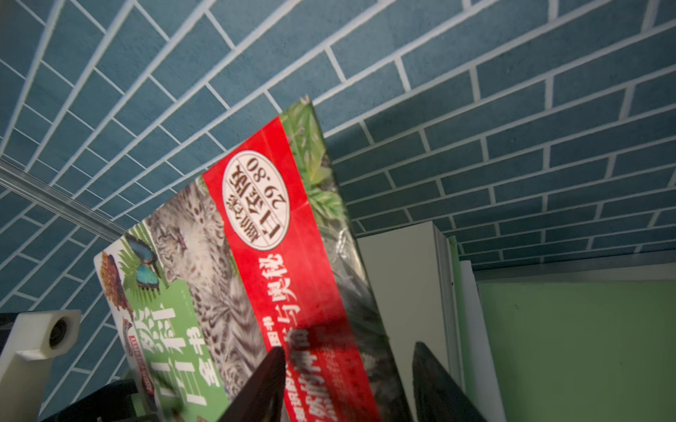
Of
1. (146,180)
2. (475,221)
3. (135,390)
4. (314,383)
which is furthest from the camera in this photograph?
(146,180)

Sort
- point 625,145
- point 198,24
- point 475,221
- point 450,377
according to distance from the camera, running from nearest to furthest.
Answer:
point 450,377 → point 198,24 → point 625,145 → point 475,221

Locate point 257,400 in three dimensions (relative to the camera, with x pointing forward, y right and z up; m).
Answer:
(0.069, -0.025, -0.049)

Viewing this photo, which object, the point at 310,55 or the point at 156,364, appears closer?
the point at 156,364

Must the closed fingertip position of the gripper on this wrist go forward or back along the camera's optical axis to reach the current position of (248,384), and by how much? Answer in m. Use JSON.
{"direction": "back", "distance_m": 0.021}

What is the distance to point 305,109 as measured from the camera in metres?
0.081

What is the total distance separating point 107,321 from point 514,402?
83.6cm

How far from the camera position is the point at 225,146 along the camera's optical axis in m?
0.366

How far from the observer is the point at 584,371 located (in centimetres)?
15.1

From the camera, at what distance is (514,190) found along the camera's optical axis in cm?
34.0

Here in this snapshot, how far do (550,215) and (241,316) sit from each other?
0.443 m

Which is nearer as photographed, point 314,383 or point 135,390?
point 314,383

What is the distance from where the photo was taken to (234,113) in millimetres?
320

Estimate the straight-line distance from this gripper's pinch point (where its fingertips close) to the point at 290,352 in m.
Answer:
0.024

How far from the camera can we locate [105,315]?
1.942 feet

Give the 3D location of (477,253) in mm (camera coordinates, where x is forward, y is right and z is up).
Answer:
(460, 259, -57)

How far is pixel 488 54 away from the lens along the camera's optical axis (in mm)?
231

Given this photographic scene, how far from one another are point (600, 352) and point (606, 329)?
0.015 meters

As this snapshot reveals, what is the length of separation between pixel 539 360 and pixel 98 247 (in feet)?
2.895

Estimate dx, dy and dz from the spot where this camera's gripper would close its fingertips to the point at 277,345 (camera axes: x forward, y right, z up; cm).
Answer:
(1.4, -2.9, -0.2)

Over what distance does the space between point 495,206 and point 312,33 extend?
1.094 ft

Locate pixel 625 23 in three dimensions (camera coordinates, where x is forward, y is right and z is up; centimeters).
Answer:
(20.1, 23.7, 15.7)

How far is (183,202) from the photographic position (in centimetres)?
12.6

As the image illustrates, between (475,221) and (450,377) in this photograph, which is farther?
(475,221)

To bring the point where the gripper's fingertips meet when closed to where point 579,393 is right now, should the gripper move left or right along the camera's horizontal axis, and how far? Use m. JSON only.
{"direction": "right", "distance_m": 0.148}

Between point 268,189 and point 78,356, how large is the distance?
78.2cm

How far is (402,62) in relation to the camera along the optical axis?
0.247 meters
